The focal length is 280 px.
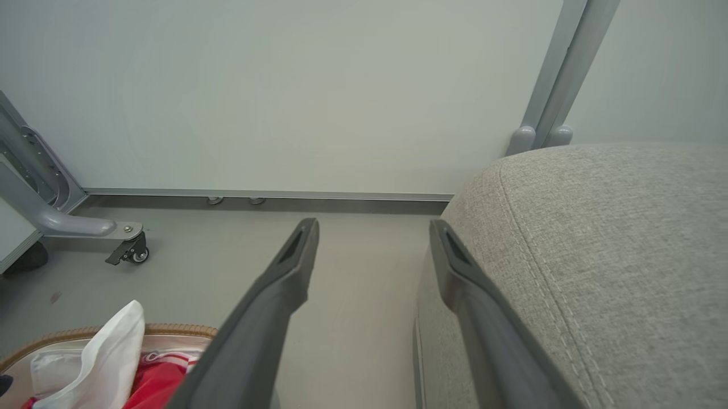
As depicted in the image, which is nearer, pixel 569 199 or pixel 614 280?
pixel 614 280

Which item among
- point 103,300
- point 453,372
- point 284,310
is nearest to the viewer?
point 284,310

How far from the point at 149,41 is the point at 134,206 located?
0.45 metres

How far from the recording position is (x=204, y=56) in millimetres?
425

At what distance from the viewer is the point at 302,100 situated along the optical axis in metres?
0.47

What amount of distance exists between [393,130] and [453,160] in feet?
0.44

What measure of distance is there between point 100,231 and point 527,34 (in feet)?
2.65

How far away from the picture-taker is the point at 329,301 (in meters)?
0.49

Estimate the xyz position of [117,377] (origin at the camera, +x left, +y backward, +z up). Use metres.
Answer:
(0.246, -0.264, -0.173)

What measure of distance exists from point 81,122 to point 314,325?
58.4cm

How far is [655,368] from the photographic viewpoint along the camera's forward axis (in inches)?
4.19

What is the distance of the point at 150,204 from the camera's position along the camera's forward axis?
0.69 meters

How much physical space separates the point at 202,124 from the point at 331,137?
0.24 meters

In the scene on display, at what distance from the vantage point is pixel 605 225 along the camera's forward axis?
15.9cm

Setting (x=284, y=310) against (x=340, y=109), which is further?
(x=340, y=109)

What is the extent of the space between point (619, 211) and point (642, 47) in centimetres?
41.5

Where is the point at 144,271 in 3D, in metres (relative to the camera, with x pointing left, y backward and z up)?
(0.438, -0.543, -0.134)

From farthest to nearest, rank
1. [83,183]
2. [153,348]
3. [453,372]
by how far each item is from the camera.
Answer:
[83,183]
[153,348]
[453,372]

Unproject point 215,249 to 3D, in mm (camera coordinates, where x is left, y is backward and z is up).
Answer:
(312, -584, -97)

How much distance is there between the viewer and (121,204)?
2.272 feet

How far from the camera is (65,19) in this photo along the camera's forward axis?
389 mm

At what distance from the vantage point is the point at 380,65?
42.7cm

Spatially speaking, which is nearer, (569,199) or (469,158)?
(569,199)
